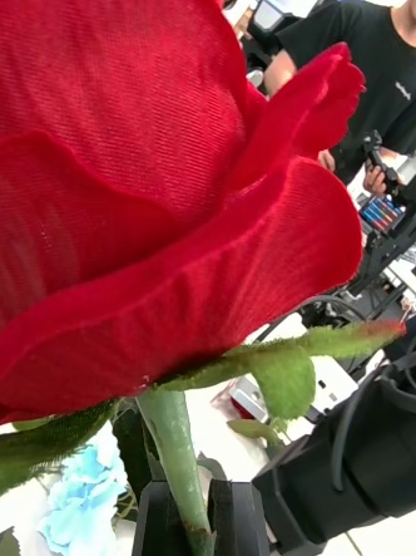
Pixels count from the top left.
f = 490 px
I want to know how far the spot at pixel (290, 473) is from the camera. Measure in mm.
358
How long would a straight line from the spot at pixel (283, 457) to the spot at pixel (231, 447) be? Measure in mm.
270
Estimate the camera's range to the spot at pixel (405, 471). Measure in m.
0.325
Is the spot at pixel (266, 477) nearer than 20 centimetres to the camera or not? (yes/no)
no
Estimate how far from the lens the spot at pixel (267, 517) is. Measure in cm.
34.6
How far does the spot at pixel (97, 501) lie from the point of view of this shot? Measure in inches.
18.2
